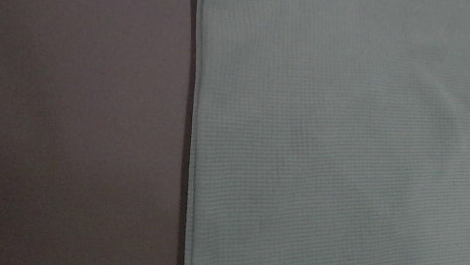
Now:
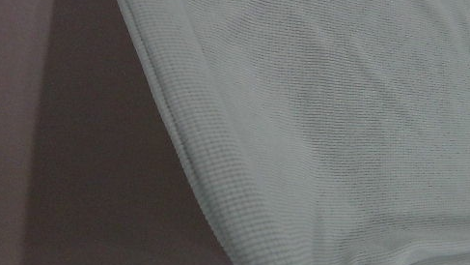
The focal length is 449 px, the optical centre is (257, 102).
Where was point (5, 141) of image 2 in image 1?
[134, 262]
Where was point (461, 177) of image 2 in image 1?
out of view
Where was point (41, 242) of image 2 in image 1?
out of view
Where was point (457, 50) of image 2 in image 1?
out of view
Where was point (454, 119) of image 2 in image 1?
out of view
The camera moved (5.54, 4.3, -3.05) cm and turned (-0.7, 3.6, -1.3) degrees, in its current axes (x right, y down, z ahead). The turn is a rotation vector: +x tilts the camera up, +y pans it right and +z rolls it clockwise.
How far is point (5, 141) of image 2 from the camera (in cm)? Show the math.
In image 1: (134, 262)
Lens distortion: small
With the camera's turn undone = (134, 262) rotated by (0.7, -3.6, 1.3) degrees = (100, 256)
Shift in y = 256 − 141 = 115 px
Pixels from centre = 256 − 102 = 154 px
Depth = (focal length × move down − pixels from centre × move ahead) ÷ shift = (449 × 4.3 − 154 × (-3.05)) ÷ 115 = (1930.7 − (-469.7)) ÷ 115 = 2400.4 ÷ 115 = 20.9 cm
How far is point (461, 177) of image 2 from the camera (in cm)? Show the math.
In image 1: out of view, so can't triangulate
Depth ≈ 34.7 cm
